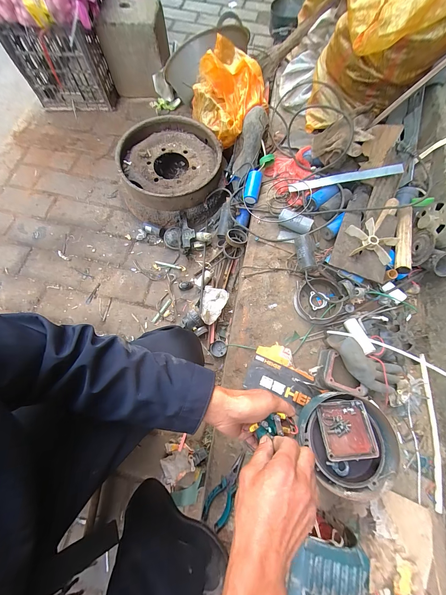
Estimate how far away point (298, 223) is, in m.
0.712
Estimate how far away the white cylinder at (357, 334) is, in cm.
61.2
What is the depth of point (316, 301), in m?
0.637
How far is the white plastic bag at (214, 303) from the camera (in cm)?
80.8
